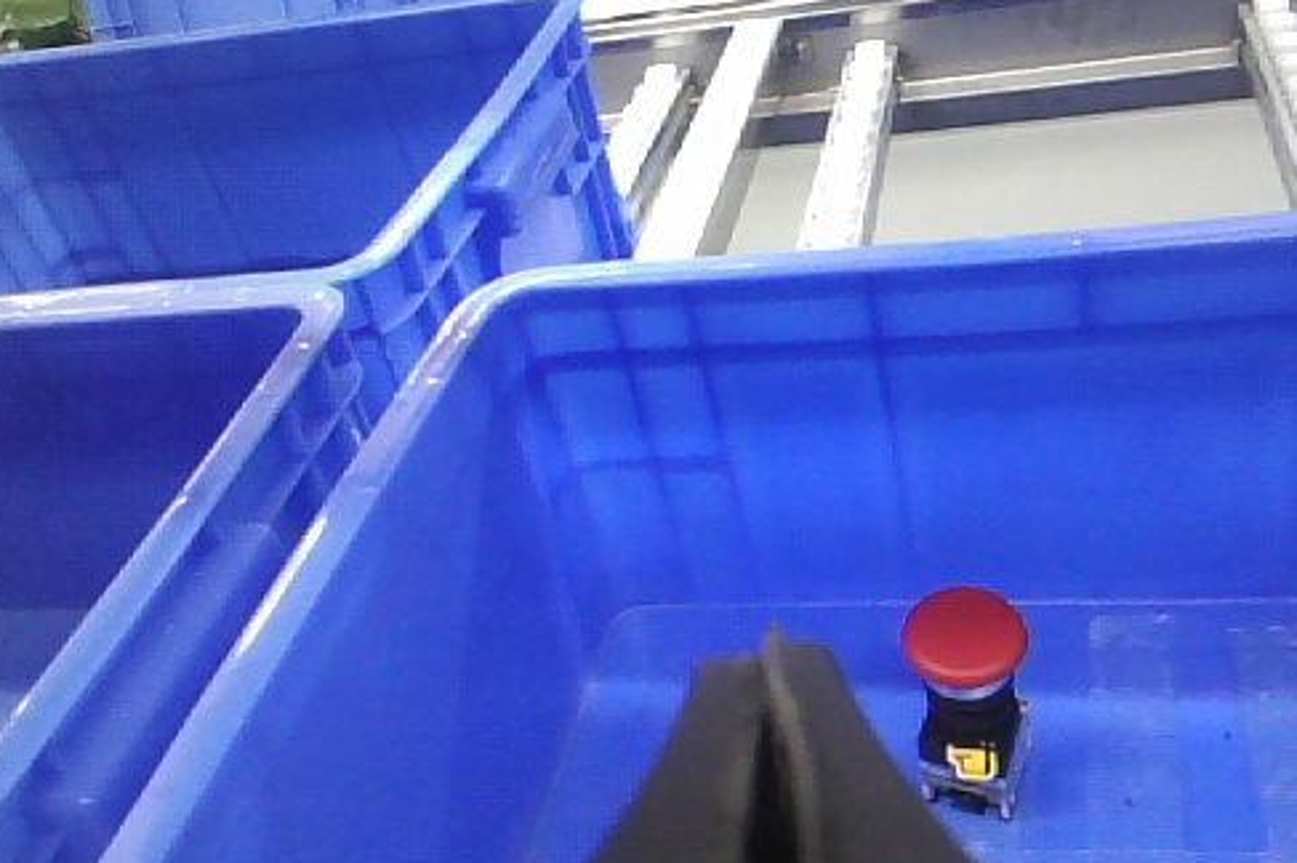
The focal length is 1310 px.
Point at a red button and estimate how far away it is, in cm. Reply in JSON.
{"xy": [965, 632], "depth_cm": 41.5}
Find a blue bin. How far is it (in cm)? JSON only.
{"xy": [118, 462], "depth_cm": 55.3}
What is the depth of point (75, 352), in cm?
52.0
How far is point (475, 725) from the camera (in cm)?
43.2
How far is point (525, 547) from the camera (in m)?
0.481
